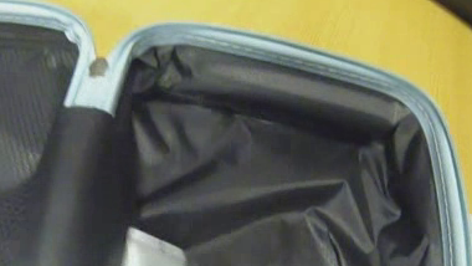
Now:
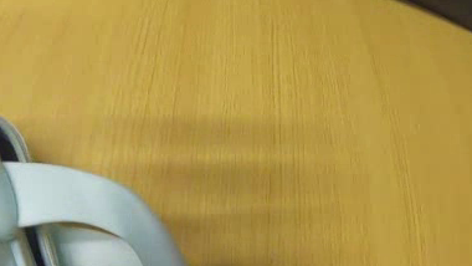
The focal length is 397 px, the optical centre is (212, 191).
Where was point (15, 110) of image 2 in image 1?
hidden
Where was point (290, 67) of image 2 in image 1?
out of view
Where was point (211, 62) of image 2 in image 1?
out of view
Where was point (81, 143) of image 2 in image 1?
hidden
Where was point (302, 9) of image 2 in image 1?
out of view
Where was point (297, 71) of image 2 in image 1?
out of view
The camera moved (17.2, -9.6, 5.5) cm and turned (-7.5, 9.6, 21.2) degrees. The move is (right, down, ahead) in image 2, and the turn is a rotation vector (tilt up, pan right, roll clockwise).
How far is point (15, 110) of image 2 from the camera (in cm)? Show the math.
In image 1: hidden, so can't triangulate
Depth by eye ≈ 27.1 cm
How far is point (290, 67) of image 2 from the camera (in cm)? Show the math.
In image 1: out of view, so can't triangulate
Depth by eye ≈ 35.6 cm
